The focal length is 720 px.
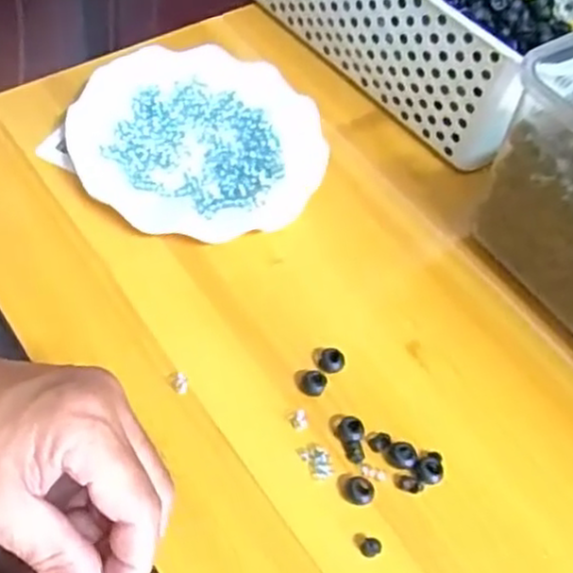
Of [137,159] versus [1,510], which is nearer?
[1,510]

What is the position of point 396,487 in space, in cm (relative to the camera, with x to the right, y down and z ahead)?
(6.0, 11.5, 43.1)

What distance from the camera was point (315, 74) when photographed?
62.4cm

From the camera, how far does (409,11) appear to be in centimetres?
53.4

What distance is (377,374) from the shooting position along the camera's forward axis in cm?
47.6

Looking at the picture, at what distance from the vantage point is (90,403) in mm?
264

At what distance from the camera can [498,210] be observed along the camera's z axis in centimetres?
50.8

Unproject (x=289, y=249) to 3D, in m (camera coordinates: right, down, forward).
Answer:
(-0.001, -0.025, 0.506)

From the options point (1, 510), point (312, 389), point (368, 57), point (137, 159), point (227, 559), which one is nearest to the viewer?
point (1, 510)

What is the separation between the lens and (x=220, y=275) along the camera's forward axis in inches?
19.08

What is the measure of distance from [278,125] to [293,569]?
1.055 ft

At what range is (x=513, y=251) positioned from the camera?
0.514m

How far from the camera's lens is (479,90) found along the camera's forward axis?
529 millimetres

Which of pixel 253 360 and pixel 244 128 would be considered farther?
pixel 244 128

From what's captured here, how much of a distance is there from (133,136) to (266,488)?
10.78 inches

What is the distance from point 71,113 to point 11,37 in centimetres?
49.0

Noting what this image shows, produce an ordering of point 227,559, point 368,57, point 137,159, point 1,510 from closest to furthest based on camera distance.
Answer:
point 1,510 < point 227,559 < point 137,159 < point 368,57

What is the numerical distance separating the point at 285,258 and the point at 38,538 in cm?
27.9

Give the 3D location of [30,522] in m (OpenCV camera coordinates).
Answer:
(-0.098, 0.091, 0.264)

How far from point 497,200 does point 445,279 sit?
65mm

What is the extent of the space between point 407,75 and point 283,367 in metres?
0.251

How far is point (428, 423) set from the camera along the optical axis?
0.463m

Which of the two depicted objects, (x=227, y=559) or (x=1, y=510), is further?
(x=227, y=559)
